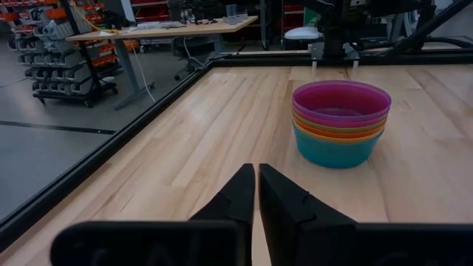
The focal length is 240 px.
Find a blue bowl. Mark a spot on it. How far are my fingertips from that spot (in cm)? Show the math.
Where the fingertips would meet: at (260, 177), depth ≈ 11.0 cm
Blue bowl: at (334, 155), depth ≈ 30.0 cm
Forward = object depth − fingertip depth = 30.0 − 11.0 = 19.0 cm
Right of the fingertips ≈ 11.0 cm
Down from the fingertips ≈ 0.6 cm
Total distance = √(forward² + right² + down²) = √(19.0² + 11.0² + 0.6²) = 22.0 cm
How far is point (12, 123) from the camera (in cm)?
291.6
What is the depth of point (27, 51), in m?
3.08
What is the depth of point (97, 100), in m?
3.31
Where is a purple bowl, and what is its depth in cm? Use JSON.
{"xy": [341, 100], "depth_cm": 35.6}
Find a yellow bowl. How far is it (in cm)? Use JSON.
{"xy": [337, 140], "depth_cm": 28.3}
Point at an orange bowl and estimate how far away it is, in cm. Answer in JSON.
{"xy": [314, 130], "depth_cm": 29.3}
